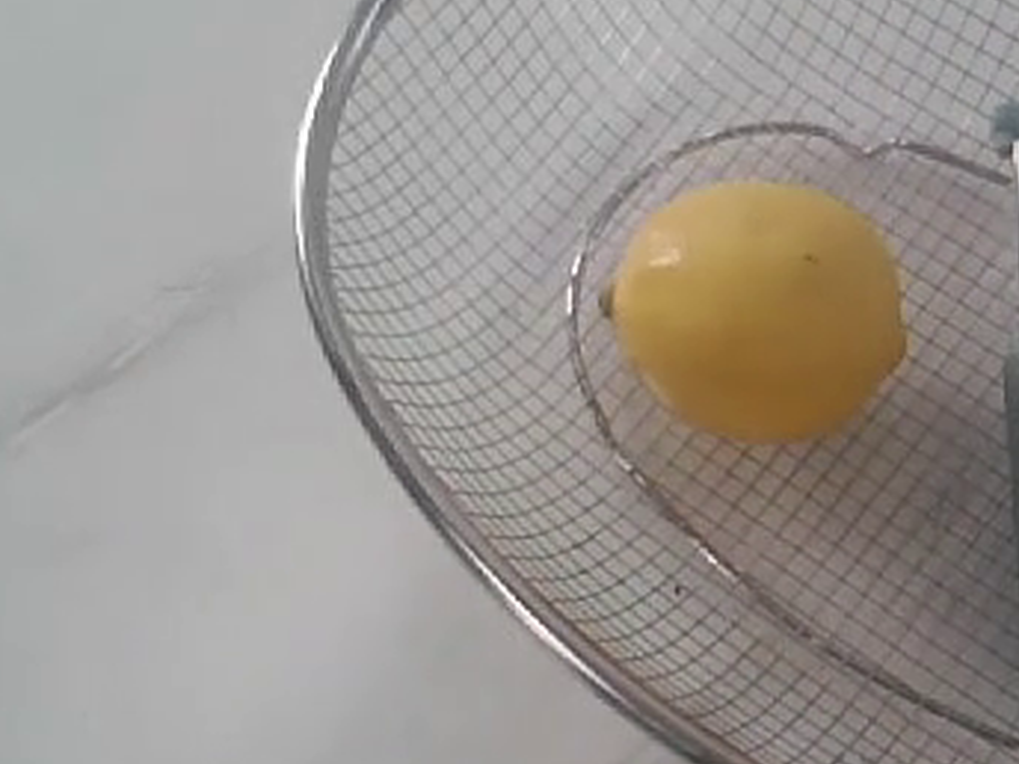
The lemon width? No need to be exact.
Around 6 centimetres
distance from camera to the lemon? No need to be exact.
Around 30 centimetres
